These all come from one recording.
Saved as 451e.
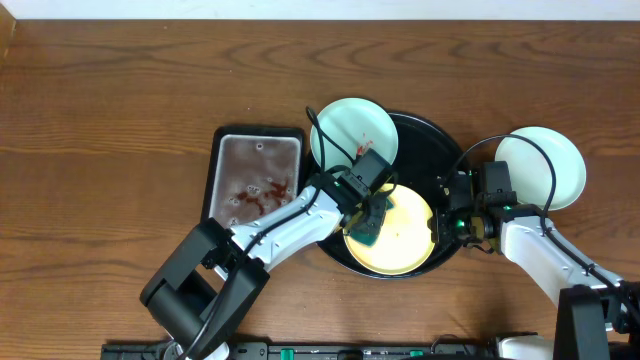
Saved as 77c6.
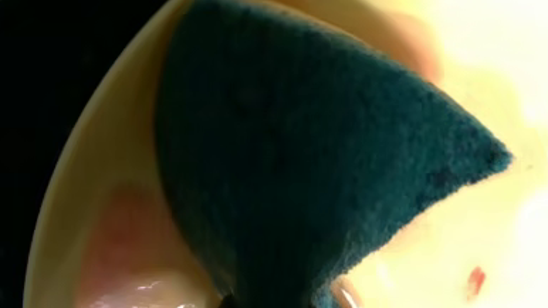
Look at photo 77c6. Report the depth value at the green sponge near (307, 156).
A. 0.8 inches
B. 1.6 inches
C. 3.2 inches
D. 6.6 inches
C
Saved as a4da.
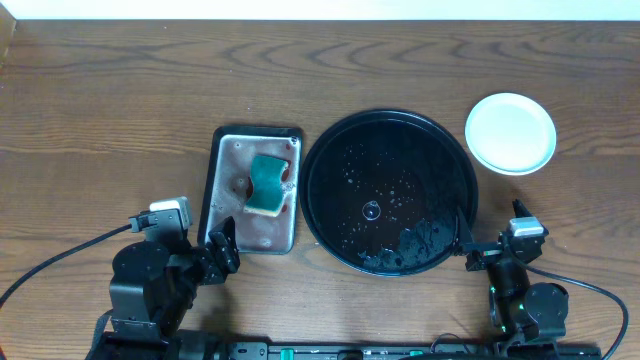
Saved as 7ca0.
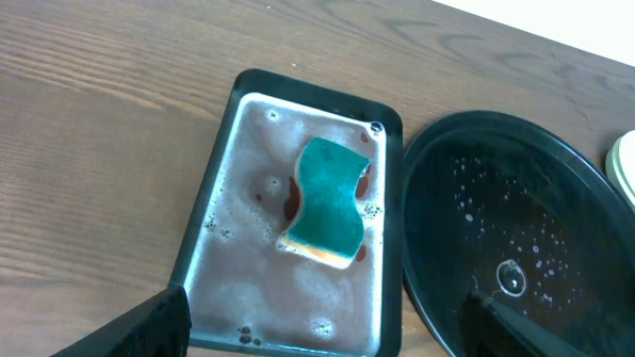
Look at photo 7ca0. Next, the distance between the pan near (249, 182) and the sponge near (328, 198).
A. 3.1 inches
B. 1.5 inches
A
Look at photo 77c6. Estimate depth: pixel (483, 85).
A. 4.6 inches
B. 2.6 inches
A
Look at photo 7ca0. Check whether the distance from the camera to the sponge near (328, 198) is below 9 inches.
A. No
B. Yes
A
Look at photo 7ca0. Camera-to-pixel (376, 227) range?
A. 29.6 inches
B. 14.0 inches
B
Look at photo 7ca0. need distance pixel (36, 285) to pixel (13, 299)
0.6 inches
